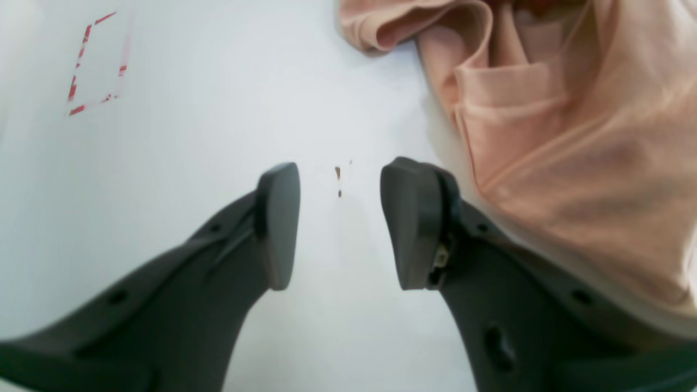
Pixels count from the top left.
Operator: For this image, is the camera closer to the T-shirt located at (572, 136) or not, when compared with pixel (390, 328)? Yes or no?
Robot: Yes.
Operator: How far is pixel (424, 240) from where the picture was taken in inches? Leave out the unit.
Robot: 3.3
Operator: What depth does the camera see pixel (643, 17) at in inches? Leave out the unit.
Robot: 4.9
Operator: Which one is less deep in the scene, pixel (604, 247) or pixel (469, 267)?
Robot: pixel (469, 267)
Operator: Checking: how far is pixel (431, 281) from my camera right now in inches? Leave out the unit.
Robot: 3.6
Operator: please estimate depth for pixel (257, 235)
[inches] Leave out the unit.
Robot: 3.3
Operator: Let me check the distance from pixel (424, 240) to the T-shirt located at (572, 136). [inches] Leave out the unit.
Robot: 4.6
